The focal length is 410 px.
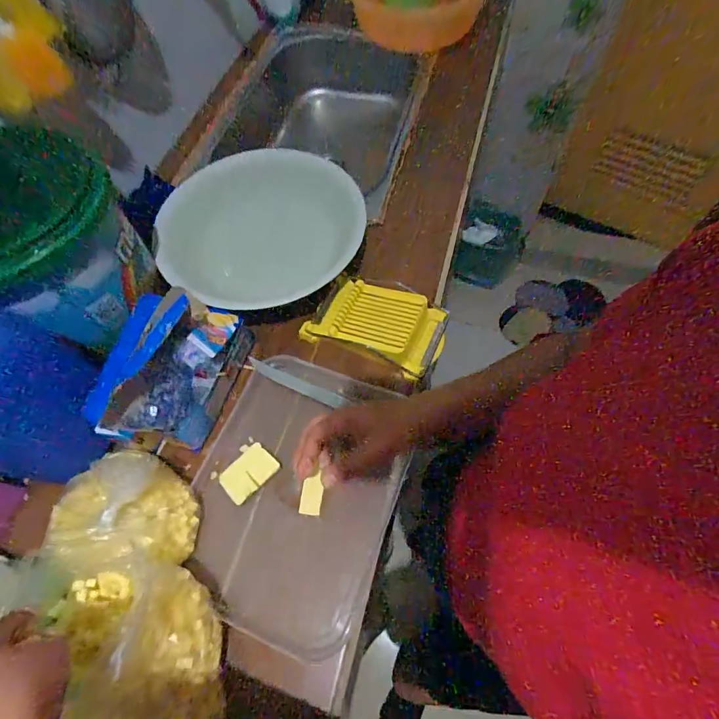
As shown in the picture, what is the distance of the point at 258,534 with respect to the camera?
48.1cm

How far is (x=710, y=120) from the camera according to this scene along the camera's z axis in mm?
489

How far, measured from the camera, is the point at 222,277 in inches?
35.02

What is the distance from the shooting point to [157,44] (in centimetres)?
59.7

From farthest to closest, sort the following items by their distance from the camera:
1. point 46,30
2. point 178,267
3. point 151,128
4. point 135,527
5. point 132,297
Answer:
point 178,267, point 151,128, point 46,30, point 132,297, point 135,527

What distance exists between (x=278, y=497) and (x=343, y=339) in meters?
0.228

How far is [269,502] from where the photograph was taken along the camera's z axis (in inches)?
19.63

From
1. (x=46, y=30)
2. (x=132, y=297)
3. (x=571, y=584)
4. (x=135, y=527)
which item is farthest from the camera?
(x=46, y=30)

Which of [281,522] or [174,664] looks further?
[281,522]

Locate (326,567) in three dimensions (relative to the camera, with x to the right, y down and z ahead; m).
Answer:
(-0.038, 0.239, 0.471)

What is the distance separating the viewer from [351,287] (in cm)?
62.2

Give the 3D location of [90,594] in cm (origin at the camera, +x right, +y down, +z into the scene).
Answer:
(-26.4, 23.1, 40.4)

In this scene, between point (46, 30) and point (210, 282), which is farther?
point (210, 282)

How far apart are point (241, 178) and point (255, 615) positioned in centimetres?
66.5

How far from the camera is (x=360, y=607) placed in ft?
1.478

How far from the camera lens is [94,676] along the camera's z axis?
1.192 ft

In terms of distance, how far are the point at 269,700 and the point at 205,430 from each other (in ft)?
0.975

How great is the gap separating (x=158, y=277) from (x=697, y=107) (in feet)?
2.236

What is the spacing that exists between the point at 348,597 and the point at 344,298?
0.390 metres

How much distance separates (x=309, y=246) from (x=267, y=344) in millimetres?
364

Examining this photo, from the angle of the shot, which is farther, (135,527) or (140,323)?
(140,323)

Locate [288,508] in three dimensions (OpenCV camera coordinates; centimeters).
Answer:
(-8.7, 18.1, 50.0)

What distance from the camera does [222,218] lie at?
0.784 m
